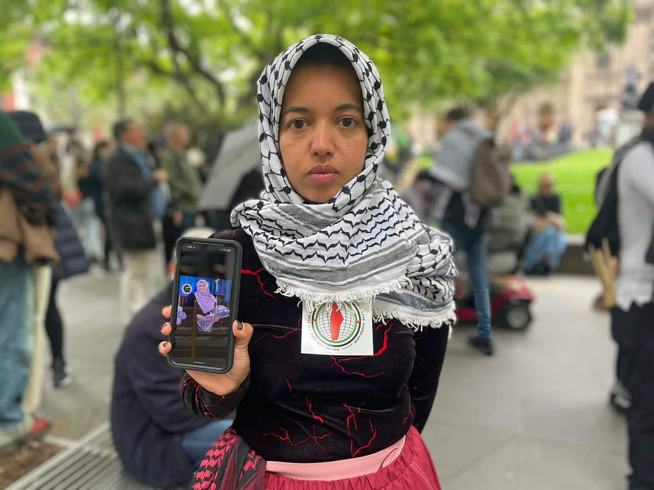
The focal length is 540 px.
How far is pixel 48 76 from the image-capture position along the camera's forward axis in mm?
12281

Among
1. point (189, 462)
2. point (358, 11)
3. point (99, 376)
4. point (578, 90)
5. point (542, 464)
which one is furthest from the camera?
point (578, 90)

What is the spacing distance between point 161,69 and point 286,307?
10.8 metres

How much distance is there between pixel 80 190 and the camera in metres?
8.27

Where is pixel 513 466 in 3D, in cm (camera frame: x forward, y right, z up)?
(313, 108, -128)

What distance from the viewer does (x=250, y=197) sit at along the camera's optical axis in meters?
3.23

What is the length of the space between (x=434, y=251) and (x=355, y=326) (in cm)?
28

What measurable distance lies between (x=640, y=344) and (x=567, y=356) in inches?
82.9

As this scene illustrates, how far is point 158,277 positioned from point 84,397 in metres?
3.37

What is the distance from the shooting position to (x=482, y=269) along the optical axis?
1939 mm

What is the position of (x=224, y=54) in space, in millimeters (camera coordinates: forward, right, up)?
(11531, -2192, 4053)

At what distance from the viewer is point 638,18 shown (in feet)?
107

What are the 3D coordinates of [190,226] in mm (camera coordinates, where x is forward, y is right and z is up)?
(6730, -1699, 225)

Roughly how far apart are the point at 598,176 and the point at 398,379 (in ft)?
10.1

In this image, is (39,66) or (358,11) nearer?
(358,11)

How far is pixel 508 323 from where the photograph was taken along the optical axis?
5.28 meters

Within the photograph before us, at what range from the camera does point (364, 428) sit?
1.29 meters

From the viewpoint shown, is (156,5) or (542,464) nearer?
(542,464)

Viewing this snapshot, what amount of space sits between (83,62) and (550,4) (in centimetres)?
865

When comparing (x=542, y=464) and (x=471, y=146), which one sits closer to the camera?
(x=542, y=464)

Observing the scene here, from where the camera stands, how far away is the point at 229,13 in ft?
32.2

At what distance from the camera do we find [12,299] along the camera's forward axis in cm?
334

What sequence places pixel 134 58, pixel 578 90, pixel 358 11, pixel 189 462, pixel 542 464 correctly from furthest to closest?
1. pixel 578 90
2. pixel 134 58
3. pixel 358 11
4. pixel 542 464
5. pixel 189 462
